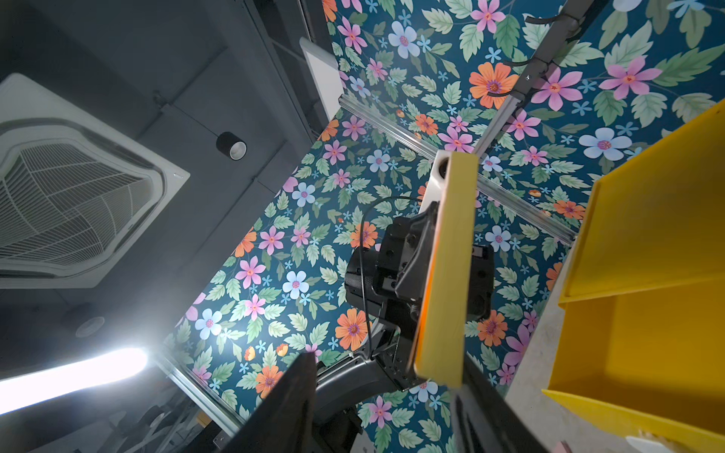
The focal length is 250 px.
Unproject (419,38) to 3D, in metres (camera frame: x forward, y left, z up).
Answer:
(0.580, -0.103, 0.389)

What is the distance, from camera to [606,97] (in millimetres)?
470

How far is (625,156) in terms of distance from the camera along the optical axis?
53.4cm

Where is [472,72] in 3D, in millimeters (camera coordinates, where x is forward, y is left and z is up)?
(569, -221, 311)

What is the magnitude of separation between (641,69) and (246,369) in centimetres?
117.8

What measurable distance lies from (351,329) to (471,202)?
2.652 feet

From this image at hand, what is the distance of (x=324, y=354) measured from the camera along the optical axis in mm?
817

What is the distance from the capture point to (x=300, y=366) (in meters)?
0.10

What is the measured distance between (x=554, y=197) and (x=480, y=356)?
0.51 m

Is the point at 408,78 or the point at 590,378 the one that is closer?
the point at 590,378

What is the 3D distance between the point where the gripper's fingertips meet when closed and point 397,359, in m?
0.23

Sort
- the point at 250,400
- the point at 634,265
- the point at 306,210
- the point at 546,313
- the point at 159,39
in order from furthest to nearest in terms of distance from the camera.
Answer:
the point at 159,39
the point at 306,210
the point at 546,313
the point at 634,265
the point at 250,400

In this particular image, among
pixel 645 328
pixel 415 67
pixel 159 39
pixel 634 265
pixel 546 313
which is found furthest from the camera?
pixel 159 39

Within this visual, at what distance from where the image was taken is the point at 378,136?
0.98 meters

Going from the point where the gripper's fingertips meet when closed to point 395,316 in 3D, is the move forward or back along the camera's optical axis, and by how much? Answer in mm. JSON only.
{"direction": "forward", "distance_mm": 208}

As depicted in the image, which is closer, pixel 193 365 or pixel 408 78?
pixel 408 78

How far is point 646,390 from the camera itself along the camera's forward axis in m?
0.25

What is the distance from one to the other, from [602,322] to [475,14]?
1.680 ft

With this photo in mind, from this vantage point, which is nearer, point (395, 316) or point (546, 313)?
point (395, 316)

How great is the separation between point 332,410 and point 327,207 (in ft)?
2.09

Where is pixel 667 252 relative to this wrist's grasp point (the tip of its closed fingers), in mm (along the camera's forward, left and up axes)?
(132, -263, 24)

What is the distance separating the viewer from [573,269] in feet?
1.08

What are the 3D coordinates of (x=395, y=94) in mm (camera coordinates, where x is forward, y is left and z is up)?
(779, -66, 363)

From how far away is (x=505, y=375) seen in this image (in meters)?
0.78

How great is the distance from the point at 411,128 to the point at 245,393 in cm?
98.9

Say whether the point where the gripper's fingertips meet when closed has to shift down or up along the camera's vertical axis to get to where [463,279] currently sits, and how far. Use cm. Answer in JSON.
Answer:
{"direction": "up", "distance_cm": 3.1}

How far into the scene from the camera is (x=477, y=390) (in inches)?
2.85
